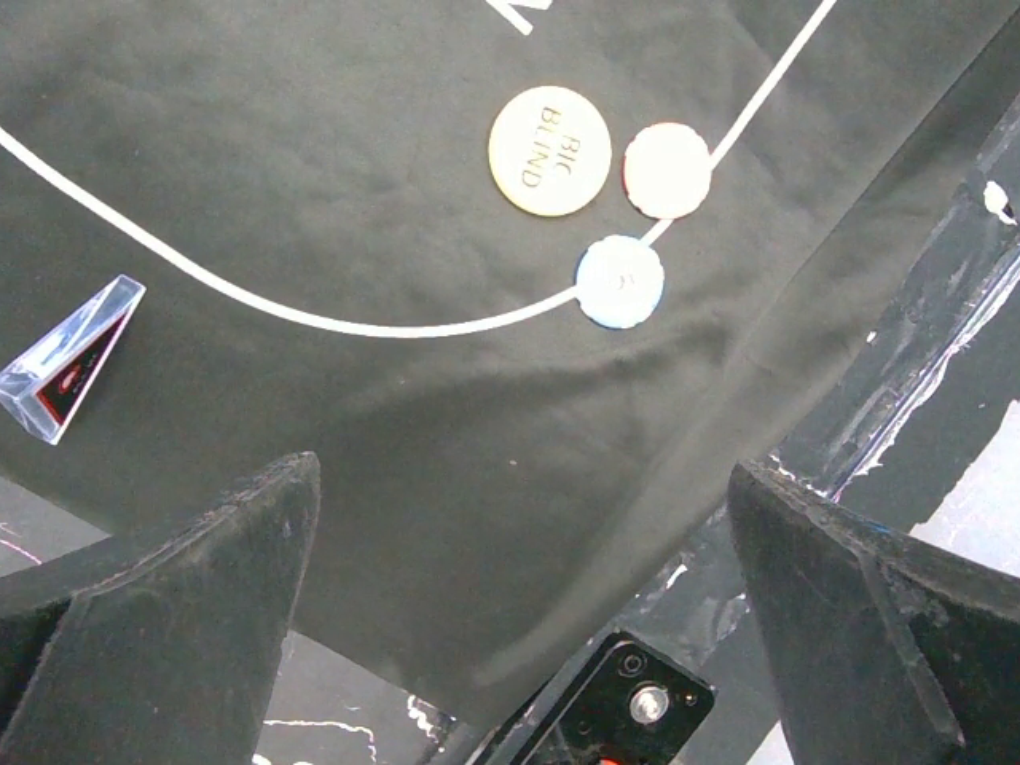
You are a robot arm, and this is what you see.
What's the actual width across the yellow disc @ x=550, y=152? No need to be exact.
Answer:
5cm
